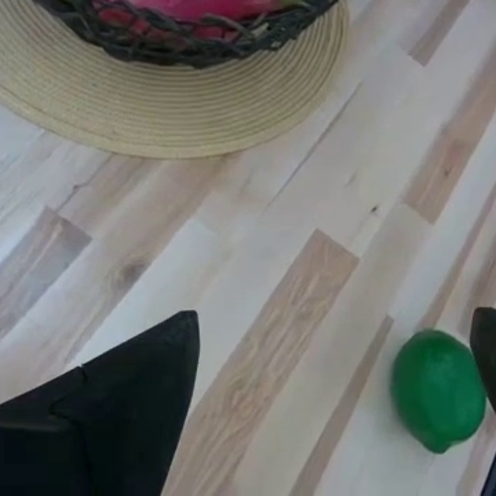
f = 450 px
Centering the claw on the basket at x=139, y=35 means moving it 11 cm to the left and 9 cm up.
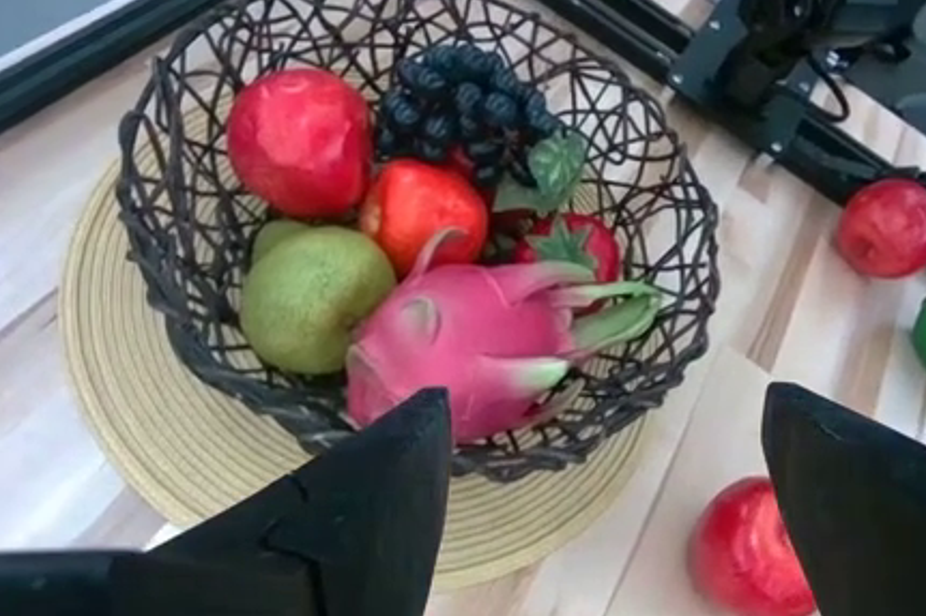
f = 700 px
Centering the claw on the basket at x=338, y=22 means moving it 14 cm to the left and 7 cm up.
